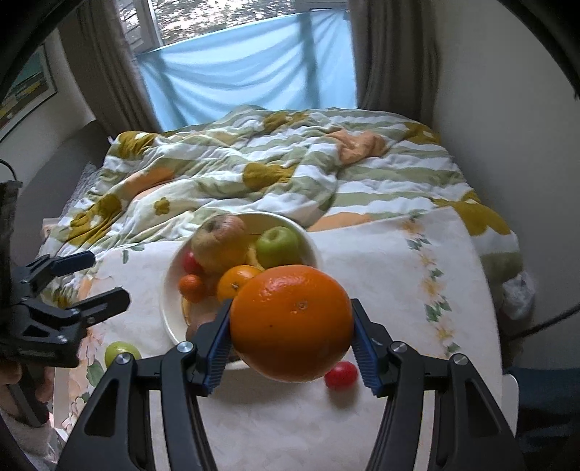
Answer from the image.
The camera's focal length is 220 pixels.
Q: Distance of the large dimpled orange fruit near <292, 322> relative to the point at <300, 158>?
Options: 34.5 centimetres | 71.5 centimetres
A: 71.5 centimetres
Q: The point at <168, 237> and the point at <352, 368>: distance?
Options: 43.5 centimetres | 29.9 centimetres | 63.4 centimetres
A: 63.4 centimetres
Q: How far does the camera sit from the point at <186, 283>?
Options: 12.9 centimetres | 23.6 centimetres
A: 23.6 centimetres
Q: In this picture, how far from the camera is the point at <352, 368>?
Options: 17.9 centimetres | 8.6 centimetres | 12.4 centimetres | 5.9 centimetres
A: 17.9 centimetres
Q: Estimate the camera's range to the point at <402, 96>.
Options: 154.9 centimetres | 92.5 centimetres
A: 92.5 centimetres
